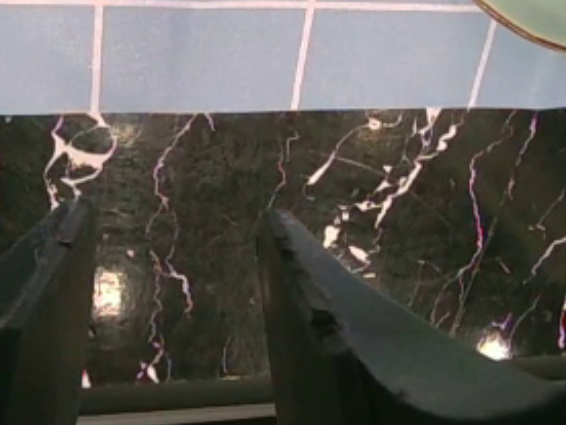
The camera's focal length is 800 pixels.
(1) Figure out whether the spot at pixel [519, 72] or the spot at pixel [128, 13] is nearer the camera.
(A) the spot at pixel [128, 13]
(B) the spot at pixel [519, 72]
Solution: (A)
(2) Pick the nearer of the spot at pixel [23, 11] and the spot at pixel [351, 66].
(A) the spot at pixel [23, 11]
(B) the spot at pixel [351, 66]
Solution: (A)
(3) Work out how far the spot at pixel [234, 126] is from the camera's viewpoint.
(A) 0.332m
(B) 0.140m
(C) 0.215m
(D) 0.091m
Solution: (A)
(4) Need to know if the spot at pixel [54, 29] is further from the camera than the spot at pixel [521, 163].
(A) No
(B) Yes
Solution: (A)
